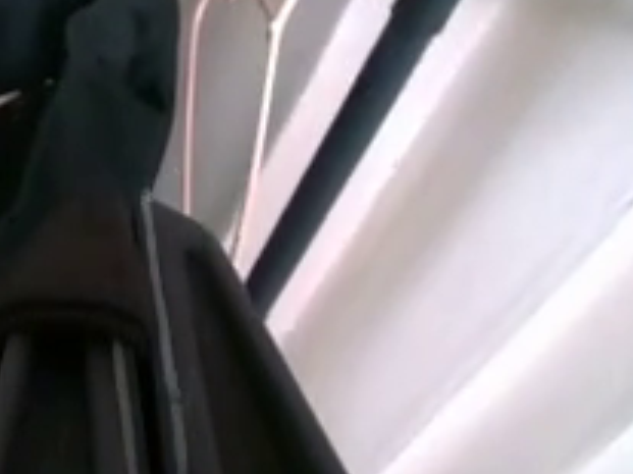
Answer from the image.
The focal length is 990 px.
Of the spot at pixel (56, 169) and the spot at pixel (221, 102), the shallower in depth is the spot at pixel (56, 169).
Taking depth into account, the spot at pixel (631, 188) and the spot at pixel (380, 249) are 19.8 centimetres apart.
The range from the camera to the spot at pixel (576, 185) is 76.6 centimetres.
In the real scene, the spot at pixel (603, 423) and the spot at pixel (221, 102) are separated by 45.7 centimetres, point to point.
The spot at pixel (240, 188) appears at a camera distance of 74.7 centimetres.
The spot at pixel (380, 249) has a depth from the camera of 86.6 centimetres.
